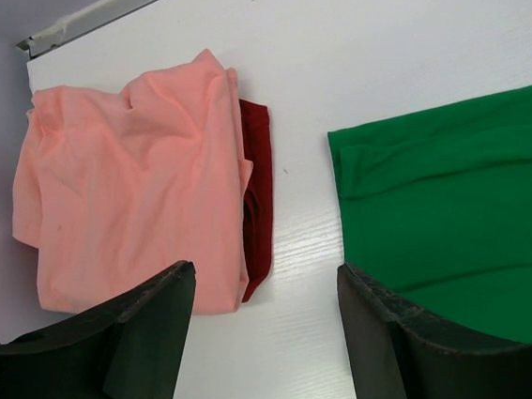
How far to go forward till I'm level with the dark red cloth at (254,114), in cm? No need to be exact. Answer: 24 cm
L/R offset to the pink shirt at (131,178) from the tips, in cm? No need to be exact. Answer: left by 14 cm
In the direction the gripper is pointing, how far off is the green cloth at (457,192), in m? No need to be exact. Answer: 0.15 m
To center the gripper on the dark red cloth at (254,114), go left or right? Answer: left
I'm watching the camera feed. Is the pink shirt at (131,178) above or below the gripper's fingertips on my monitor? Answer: above
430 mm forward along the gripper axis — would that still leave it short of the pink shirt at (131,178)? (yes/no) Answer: no
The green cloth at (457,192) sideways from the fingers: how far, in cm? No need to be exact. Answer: right by 17 cm
